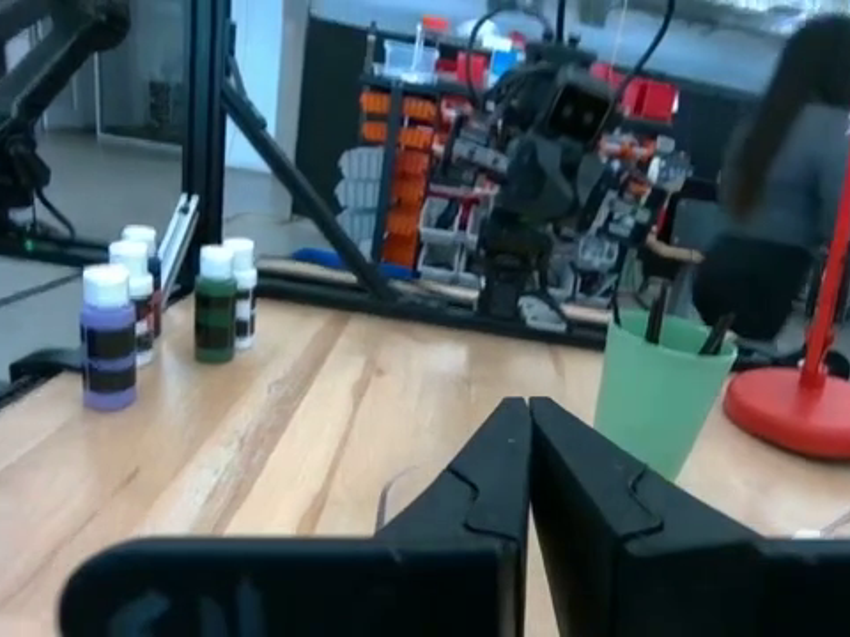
Can u tell how long the purple bottle at [108, 310] is
In millimeters, please. -> The overall length of the purple bottle at [108, 310] works out to 103 mm.
